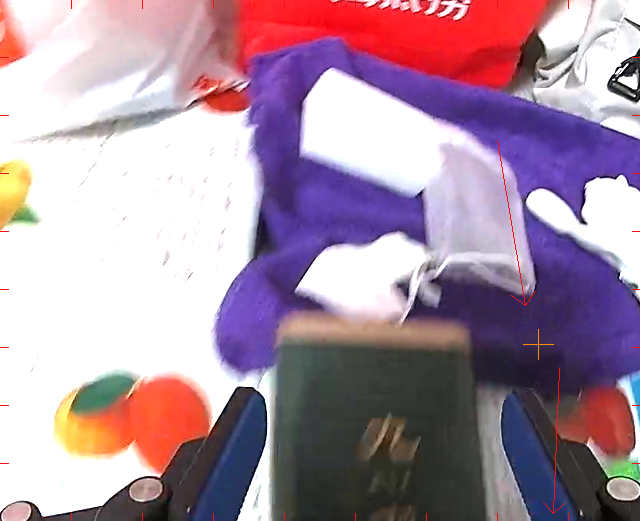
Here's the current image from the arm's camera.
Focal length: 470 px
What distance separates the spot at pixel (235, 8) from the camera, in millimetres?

320 mm.

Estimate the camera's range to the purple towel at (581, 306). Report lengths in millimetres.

260 mm.

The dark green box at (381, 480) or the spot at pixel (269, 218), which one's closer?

The dark green box at (381, 480).

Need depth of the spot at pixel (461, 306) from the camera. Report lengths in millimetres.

248 mm.

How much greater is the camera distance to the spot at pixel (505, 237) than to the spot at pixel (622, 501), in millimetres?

197 mm.

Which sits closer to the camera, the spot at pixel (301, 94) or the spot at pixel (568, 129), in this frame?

The spot at pixel (301, 94).

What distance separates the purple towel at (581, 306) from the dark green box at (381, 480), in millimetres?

188 mm.

